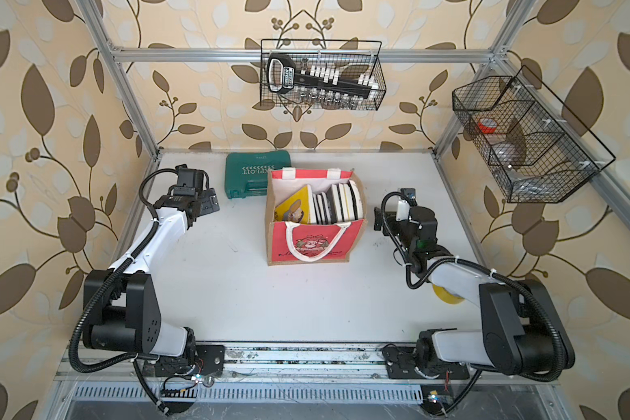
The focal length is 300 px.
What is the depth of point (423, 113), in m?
1.113
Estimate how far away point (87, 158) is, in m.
0.848
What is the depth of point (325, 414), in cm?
68.6
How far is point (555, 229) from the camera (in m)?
0.737
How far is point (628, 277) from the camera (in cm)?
58.4
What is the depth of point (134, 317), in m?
0.427
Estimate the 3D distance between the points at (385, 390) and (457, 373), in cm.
18.3
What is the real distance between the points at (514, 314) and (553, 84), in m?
0.629
